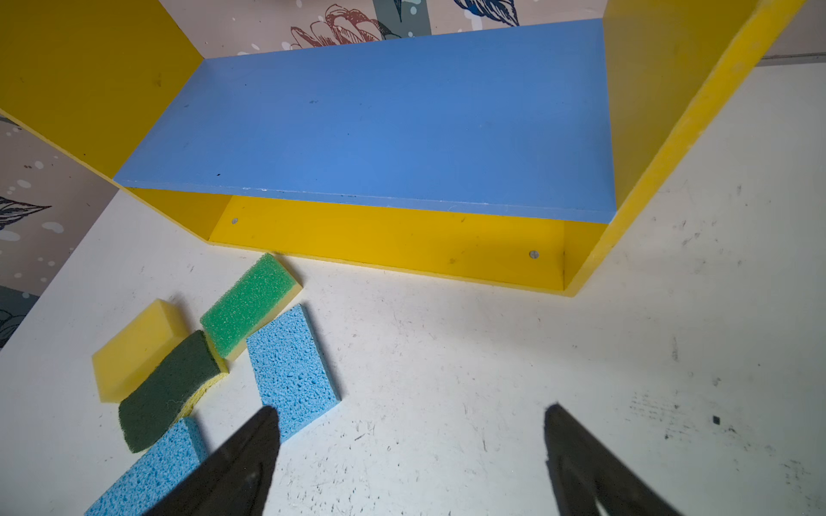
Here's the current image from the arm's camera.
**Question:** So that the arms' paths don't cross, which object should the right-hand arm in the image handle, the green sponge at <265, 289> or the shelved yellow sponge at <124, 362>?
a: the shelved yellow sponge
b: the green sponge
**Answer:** b

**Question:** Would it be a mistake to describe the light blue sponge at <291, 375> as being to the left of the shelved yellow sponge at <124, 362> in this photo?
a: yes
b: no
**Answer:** a

